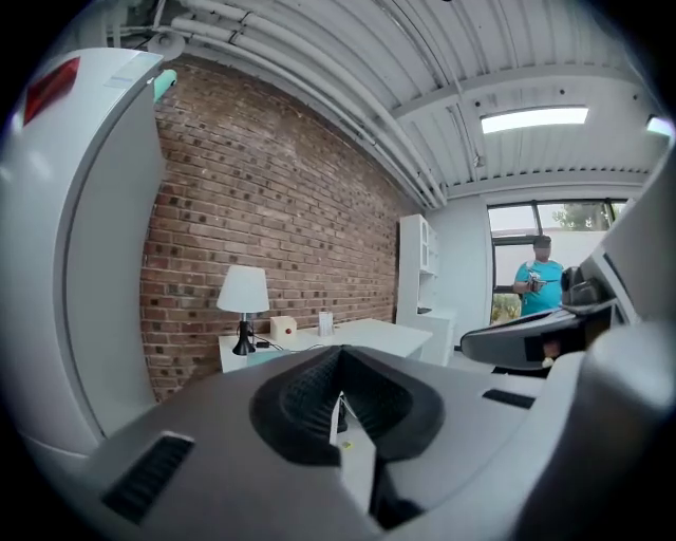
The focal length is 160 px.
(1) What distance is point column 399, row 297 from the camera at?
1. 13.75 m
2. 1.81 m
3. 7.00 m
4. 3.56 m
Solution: 2
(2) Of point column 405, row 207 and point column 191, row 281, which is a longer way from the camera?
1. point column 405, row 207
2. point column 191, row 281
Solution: 1
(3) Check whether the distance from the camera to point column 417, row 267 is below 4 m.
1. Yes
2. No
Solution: 1
